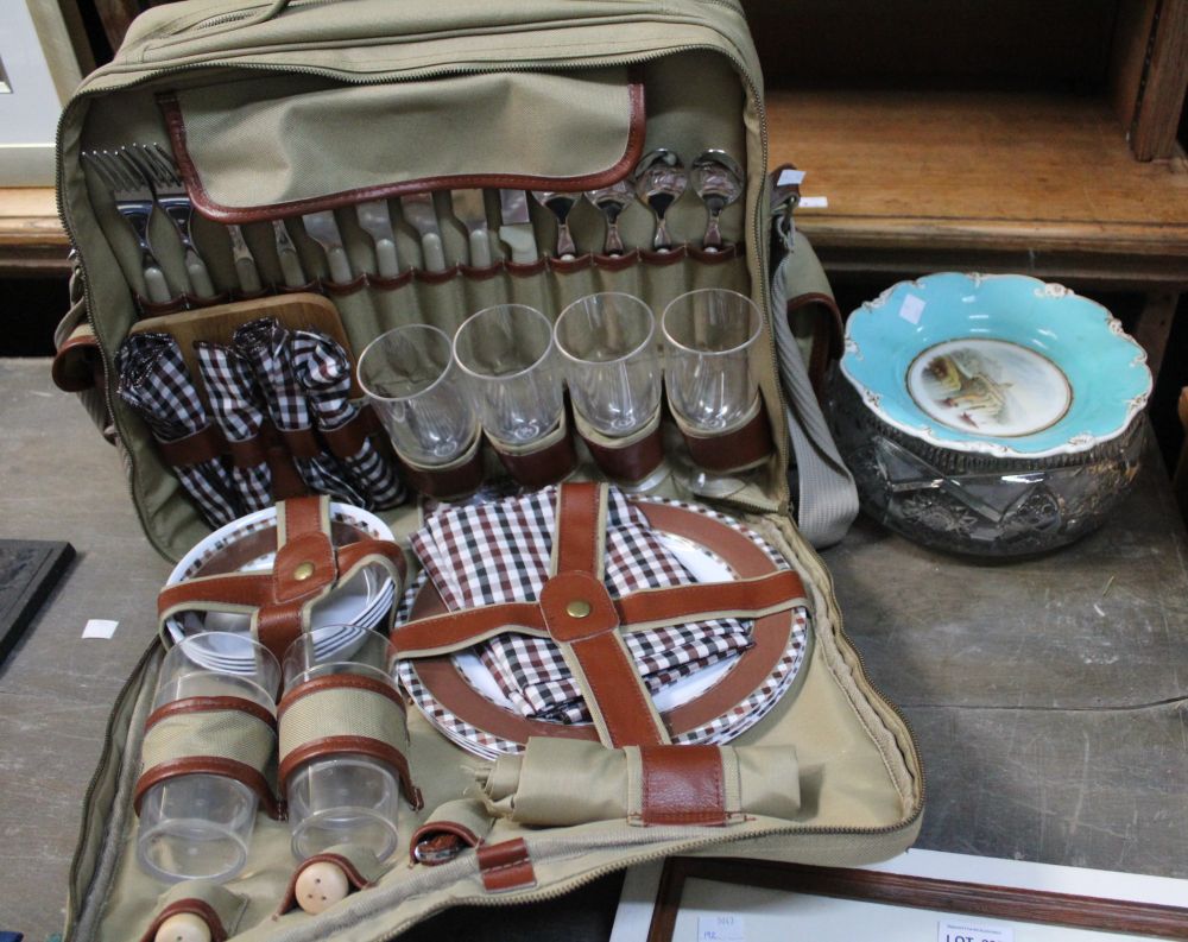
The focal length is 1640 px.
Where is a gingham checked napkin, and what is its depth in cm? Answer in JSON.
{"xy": [522, 573], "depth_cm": 101.0}
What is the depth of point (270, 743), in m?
0.927
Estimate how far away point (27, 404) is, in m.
1.279
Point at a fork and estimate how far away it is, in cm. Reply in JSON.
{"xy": [174, 208], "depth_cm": 101.4}
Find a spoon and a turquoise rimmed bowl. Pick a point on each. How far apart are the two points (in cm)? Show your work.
Spoon: pixel (659, 189), depth ≈ 103.0 cm
Turquoise rimmed bowl: pixel (989, 411), depth ≈ 109.6 cm
Difference in the image plane ≈ 26.2 cm
Depth difference = 109.6 - 103.0 = 6.6 cm
Distance = √(difference in the image plane² + depth difference²) = √(26.2² + 6.6²) = 27.0 cm
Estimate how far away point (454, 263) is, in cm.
107.0
